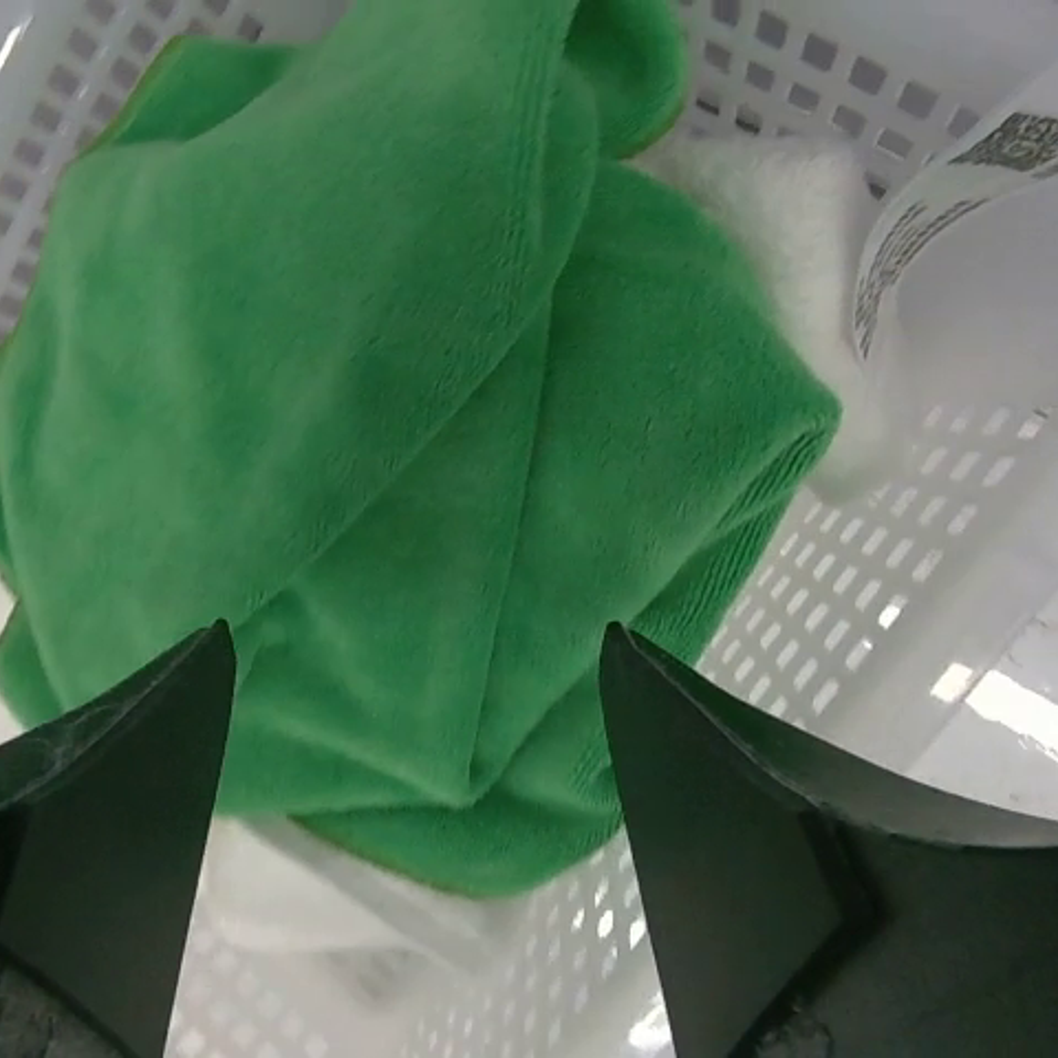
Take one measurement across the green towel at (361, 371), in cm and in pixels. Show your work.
Actual size: about 19.3 cm
Edge pixels: (55, 204), (742, 579)
Size in pixels = sqrt((742 - 55)^2 + (579 - 204)^2) = 783 px
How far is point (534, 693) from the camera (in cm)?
19.7
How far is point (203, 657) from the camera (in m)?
0.13
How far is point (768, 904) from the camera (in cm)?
7.9
